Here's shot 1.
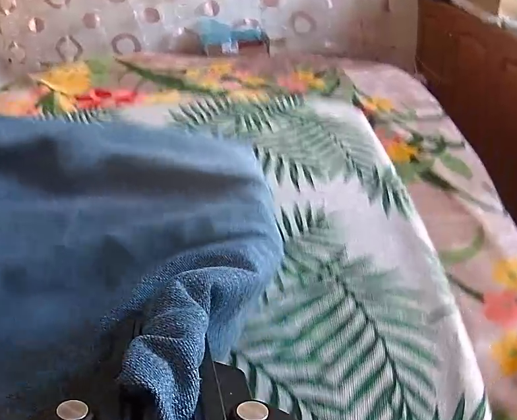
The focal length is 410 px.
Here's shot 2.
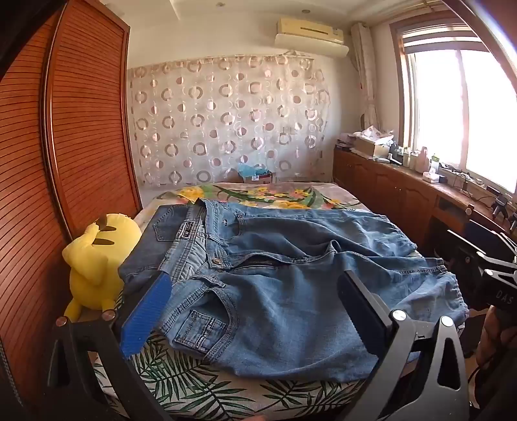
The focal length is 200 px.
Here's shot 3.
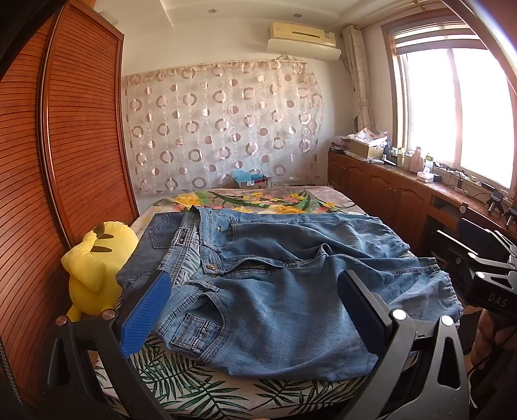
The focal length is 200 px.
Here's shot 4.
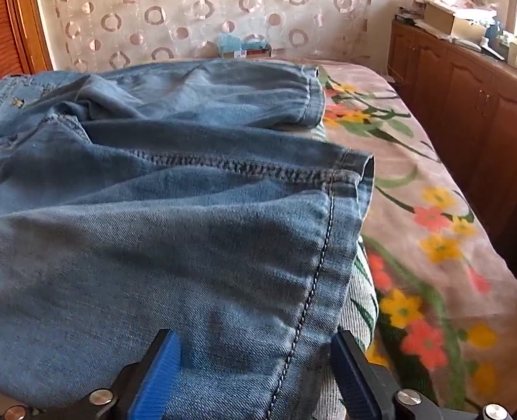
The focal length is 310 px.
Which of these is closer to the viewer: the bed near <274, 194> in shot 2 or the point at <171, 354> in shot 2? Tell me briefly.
Pretty sure it's the point at <171, 354> in shot 2.
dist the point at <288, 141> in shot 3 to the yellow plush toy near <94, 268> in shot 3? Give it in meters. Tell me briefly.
2.129 m
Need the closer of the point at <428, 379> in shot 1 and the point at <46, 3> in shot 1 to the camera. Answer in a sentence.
It looks like the point at <428, 379> in shot 1 is nearer.
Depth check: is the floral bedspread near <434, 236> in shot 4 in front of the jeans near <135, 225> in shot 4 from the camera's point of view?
no
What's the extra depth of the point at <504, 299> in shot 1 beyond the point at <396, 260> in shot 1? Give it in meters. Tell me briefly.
Just about 0.356 m.
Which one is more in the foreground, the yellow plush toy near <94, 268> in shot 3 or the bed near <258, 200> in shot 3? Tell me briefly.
The yellow plush toy.
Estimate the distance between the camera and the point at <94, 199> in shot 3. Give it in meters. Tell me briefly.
About 0.743 m from the camera.
